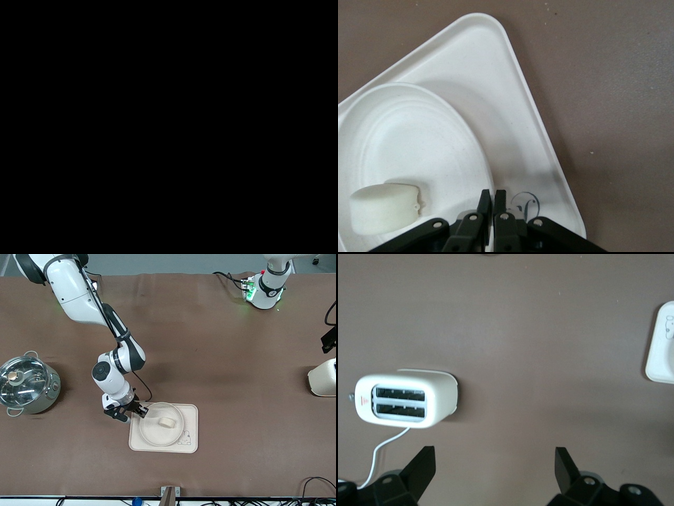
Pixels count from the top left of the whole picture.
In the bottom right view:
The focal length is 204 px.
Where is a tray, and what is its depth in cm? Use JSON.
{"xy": [661, 353], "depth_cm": 57.1}
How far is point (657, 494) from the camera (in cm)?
62.4
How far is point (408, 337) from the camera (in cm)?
64.3
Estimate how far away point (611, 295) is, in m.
0.571
